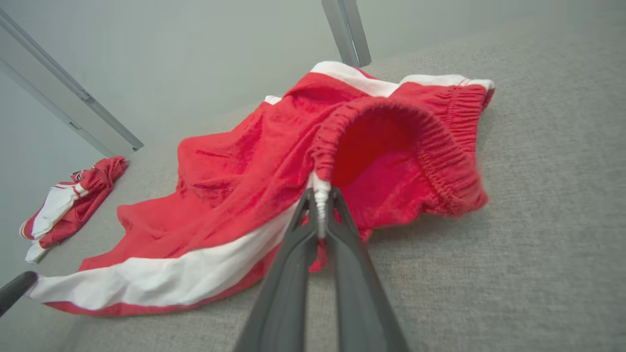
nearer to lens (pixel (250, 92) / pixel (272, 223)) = Pixel (272, 223)
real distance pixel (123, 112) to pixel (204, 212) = 104 cm
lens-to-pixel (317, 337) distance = 12 cm
